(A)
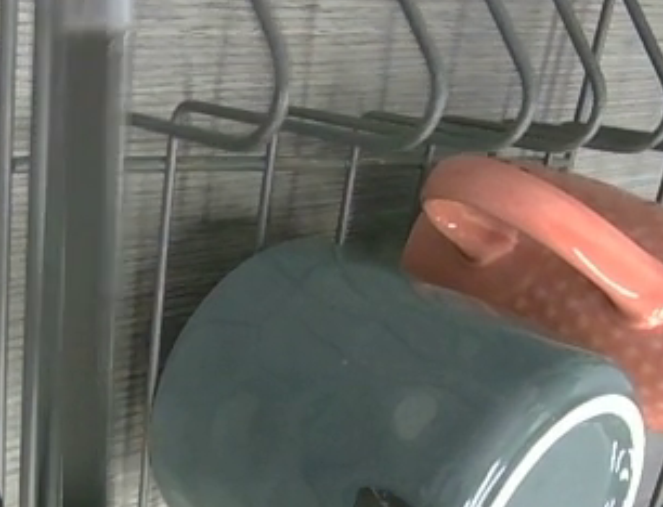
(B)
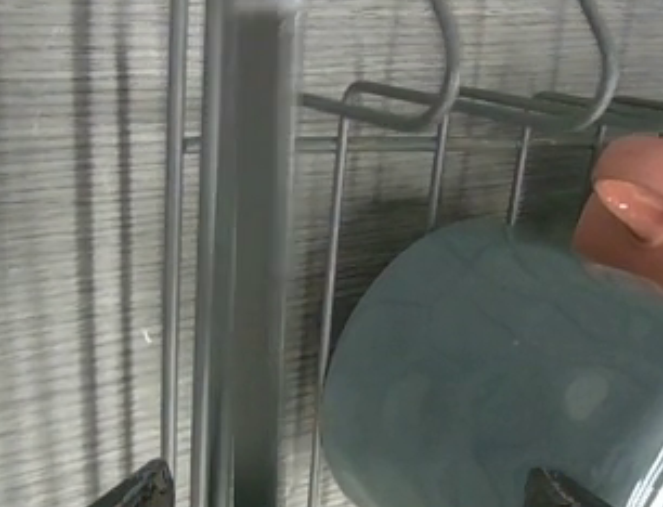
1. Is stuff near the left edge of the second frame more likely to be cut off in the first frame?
yes
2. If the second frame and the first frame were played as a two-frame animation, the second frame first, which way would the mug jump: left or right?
left
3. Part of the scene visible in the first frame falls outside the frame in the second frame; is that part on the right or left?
right
